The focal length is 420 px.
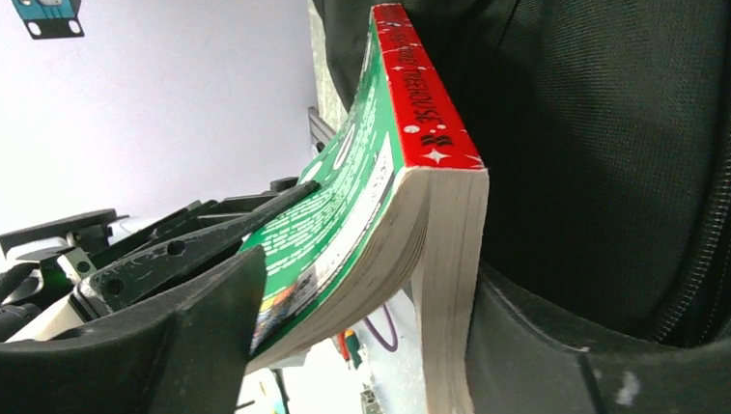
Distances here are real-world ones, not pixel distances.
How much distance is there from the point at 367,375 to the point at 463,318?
0.78 meters

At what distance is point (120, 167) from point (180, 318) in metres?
0.77

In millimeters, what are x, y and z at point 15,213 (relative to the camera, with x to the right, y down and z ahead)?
(-587, 11, 709)

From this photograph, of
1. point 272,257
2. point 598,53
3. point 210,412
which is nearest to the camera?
point 210,412

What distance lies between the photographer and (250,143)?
31.64 inches

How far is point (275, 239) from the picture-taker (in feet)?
0.68

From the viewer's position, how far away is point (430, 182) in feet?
0.31

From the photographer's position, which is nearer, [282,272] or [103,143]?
[282,272]

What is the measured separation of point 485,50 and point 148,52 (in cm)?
63.4

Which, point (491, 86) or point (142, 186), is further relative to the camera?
point (142, 186)

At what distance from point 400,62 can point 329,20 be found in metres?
0.17

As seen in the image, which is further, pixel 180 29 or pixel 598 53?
pixel 180 29

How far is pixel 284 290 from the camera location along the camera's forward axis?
15.3cm

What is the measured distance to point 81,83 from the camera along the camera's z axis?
662 mm

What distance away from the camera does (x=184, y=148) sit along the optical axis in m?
0.76

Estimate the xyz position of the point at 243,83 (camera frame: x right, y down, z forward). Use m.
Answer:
(-0.217, -0.221, 0.751)

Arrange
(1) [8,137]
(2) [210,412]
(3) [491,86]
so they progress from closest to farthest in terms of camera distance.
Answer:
(2) [210,412]
(3) [491,86]
(1) [8,137]

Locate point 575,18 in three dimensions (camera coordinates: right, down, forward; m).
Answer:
(0.087, -0.078, 0.171)

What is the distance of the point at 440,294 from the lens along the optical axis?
0.11 m

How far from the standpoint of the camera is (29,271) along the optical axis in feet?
0.99

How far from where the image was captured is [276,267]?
0.18 meters

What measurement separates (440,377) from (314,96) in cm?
74.6

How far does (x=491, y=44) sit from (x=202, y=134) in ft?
2.14
